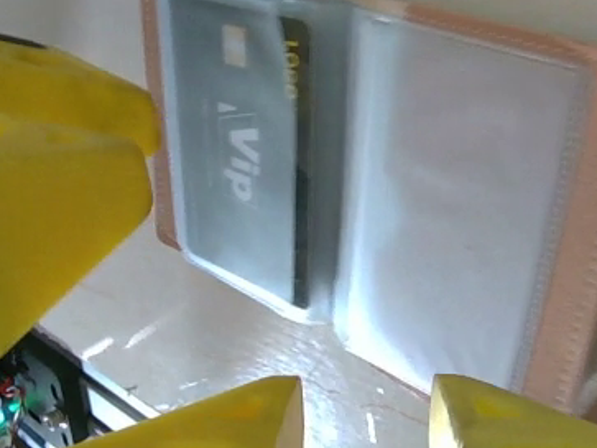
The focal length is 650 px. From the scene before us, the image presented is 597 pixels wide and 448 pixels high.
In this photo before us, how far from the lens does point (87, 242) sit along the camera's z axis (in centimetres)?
11.3

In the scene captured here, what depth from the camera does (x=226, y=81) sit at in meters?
0.18

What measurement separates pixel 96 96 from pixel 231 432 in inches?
3.89

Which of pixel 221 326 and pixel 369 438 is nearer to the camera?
pixel 369 438

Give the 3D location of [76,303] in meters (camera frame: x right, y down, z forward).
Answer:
(-0.112, 0.040, 0.343)

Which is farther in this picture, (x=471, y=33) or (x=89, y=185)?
(x=471, y=33)

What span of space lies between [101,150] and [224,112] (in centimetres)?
8.3

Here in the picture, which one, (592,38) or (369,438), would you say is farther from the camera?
(369,438)

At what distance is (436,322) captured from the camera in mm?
166

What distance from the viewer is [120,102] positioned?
0.15 metres

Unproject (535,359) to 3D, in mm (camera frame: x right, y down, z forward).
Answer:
(56, 32, 150)

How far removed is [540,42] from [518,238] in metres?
0.04

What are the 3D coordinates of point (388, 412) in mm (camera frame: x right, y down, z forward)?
(29, 59, 207)

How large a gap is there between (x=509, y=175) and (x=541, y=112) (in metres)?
0.02

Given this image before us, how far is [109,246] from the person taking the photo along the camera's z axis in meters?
0.12

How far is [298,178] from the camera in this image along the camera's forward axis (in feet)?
0.58

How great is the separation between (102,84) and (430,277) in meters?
0.09

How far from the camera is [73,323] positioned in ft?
1.16

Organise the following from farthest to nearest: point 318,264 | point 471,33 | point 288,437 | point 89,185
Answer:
point 318,264
point 471,33
point 89,185
point 288,437

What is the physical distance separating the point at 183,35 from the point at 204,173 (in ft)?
0.14

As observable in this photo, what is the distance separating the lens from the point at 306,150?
6.81 inches

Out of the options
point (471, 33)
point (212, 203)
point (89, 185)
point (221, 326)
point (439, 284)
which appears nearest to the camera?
point (89, 185)

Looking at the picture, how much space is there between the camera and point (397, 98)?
0.496 feet
